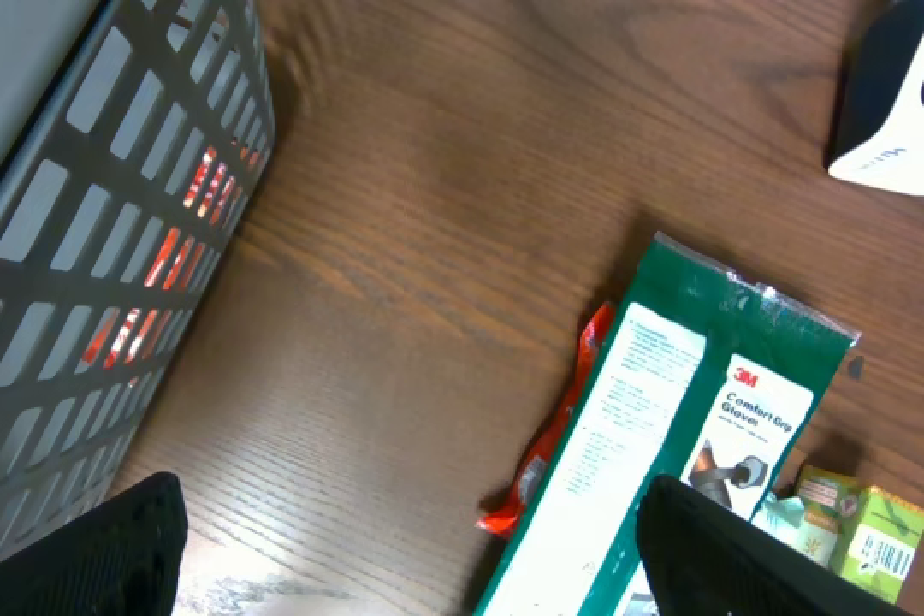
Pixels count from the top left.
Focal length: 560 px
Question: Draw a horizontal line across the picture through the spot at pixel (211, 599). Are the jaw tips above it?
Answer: Yes.

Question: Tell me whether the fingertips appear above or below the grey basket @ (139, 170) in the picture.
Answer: Below.

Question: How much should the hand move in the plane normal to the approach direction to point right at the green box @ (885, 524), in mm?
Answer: Right 278mm, down 181mm.

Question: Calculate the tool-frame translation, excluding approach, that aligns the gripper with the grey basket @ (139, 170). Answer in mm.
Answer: Left 84mm, up 34mm.

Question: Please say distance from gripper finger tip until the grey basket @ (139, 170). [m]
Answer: 0.138m.

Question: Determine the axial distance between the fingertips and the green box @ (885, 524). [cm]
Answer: 16.2cm.

